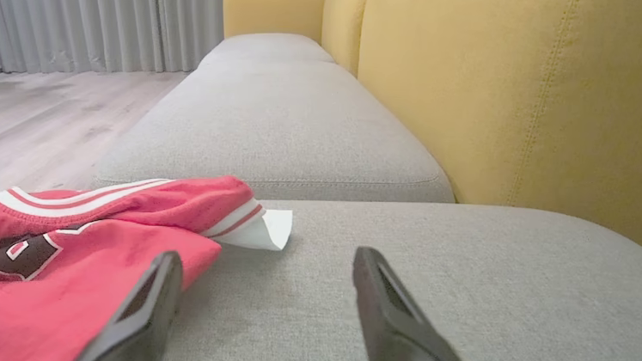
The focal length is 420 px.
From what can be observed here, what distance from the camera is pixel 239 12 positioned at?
2674 millimetres

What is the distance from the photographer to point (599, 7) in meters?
0.502

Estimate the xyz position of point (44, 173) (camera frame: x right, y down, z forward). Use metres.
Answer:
(-1.000, -0.034, 1.423)

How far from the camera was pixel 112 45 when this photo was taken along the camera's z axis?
11.388 feet

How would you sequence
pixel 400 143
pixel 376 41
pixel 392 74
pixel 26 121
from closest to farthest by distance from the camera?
pixel 400 143 < pixel 392 74 < pixel 376 41 < pixel 26 121

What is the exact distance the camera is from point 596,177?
1.855 feet

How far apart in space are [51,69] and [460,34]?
12.537 feet

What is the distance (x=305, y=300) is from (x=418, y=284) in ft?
0.277

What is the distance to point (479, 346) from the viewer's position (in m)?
0.251

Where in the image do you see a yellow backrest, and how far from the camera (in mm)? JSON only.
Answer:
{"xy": [570, 57], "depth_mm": 520}

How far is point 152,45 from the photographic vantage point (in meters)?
3.513

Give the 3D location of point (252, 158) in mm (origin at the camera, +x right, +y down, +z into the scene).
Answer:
(-100, -32, 614)

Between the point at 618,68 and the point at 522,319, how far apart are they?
1.223 feet

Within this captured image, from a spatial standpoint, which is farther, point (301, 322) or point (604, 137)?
point (604, 137)

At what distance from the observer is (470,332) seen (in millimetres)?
262

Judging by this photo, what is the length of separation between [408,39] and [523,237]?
688mm

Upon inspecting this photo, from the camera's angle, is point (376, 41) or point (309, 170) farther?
point (376, 41)

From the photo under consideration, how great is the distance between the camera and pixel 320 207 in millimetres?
424
